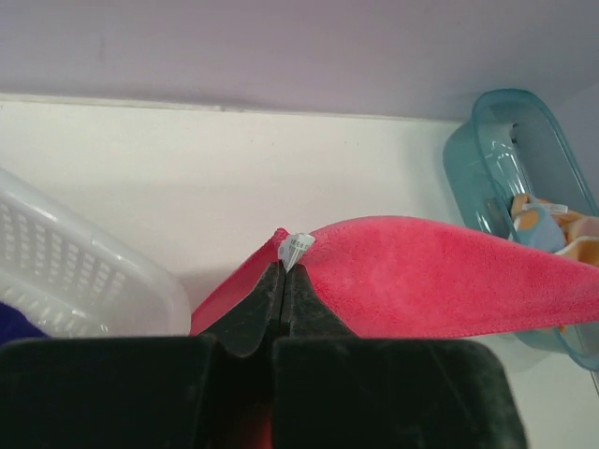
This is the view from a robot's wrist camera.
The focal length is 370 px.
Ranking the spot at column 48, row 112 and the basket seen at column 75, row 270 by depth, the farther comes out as the spot at column 48, row 112.
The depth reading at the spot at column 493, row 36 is 14.6in.
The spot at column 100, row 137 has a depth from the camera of 12.8in.
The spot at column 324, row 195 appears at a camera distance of 16.3in.
